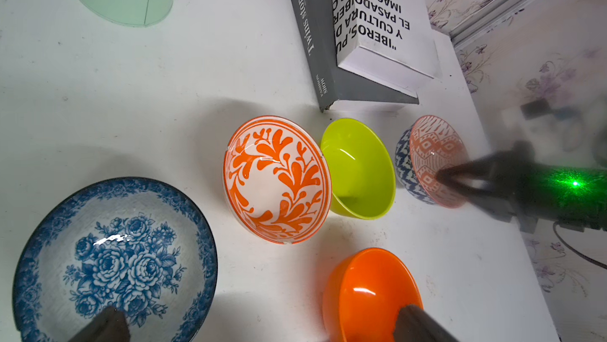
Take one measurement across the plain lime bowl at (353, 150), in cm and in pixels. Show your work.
Real size ≈ 11.2 cm
Opposite edges: (350, 119), (367, 219)
Size in pixels = √((367 - 350)² + (219 - 119)²) = 101 px
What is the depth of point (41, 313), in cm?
17.0
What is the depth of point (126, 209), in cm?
22.2
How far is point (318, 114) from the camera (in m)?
0.39
